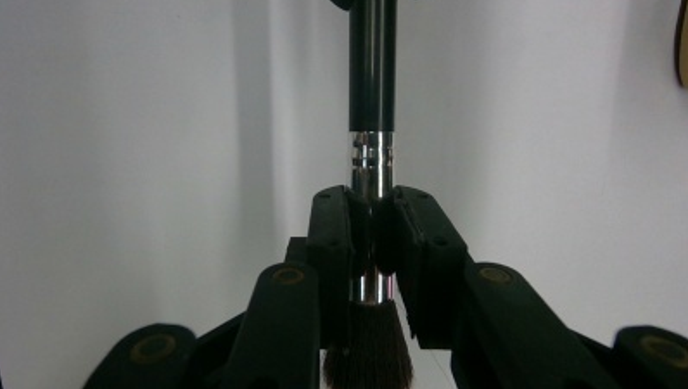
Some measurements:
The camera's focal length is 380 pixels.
Q1. From where this photo was taken, how far away is the spot at (315, 147), in cm? Answer in a sentence.
A1. The spot at (315, 147) appears at a camera distance of 15.5 cm.

Q2. I'm trying to figure out if the spot at (268, 153) or the spot at (614, 12) is closer to the camera. Which? Answer in a sentence.
A2. Depth-wise, of the spot at (268, 153) and the spot at (614, 12), the nearer is the spot at (268, 153).

Q3. Along the viewing direction, how far away is the spot at (592, 310), in cm? Answer in a sentence.
A3. The camera sees the spot at (592, 310) at a depth of 21.2 cm.

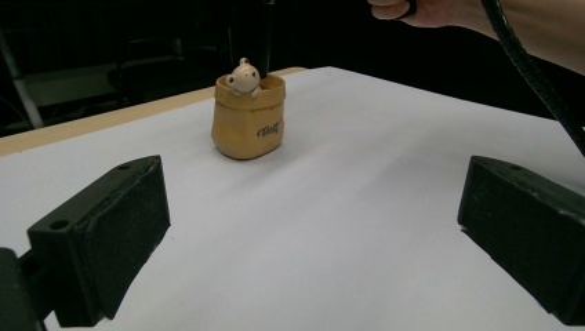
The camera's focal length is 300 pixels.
Q4. From where this photo was taken, how far away is the holder located at (250, 124), in cm? Answer in a sentence.
A4. The holder located at (250, 124) appears at a camera distance of 31.0 cm.

Q5. I'm trying to figure out if the spot at (145, 308) or the spot at (68, 137) is closer to the camera. Which? Answer in a sentence.
A5. Depth-wise, of the spot at (145, 308) and the spot at (68, 137), the nearer is the spot at (145, 308).

Q6. Along the viewing direction, how far away is the spot at (108, 287), in cm? Answer in a sentence.
A6. The camera sees the spot at (108, 287) at a depth of 6.5 cm.

